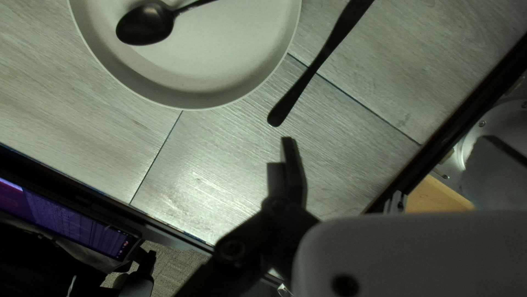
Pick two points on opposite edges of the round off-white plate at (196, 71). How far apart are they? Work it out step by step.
Actual size ~ 22.2 cm
Edges: (94, 55), (284, 55)
Apparent size = 284 - 94 = 190 px
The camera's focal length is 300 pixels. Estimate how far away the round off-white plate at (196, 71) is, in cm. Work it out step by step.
Distance = focal length * actual size / apparent size = 300 * 22.2 / 190 = 35.1 cm
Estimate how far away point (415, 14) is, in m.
0.35
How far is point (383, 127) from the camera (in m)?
0.41
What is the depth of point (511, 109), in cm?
38.4
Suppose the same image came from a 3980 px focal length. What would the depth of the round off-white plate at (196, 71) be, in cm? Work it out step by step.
Distance = focal length * actual size / apparent size = 3980 * 22.2 / 190 = 465.0 cm
